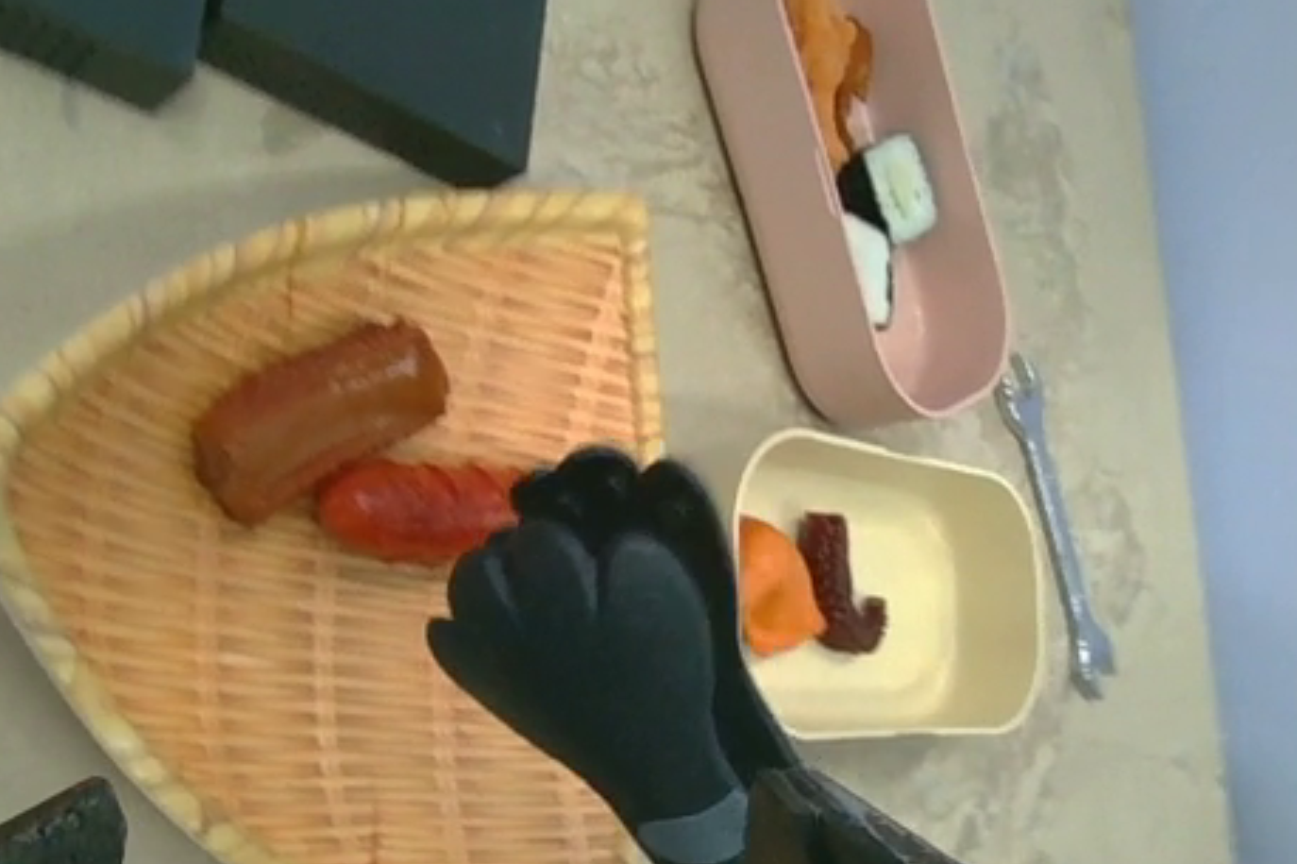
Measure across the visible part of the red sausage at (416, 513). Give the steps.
True size ≈ 2.6 cm
Edge pixels: (414, 562), (420, 463)
Size in pixels = √((420 − 414)² + (562 − 463)²) = 99 px
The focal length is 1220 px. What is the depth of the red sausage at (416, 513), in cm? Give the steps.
Distance = focal length × true size / size in pixels = 1220 × 2.6 / 99 = 32.0 cm
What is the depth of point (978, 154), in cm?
57.3
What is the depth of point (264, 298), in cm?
29.5
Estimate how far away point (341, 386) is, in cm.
30.3
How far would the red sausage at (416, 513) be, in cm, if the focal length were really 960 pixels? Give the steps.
Distance = focal length × true size / size in pixels = 960 × 2.6 / 99 = 25.2 cm
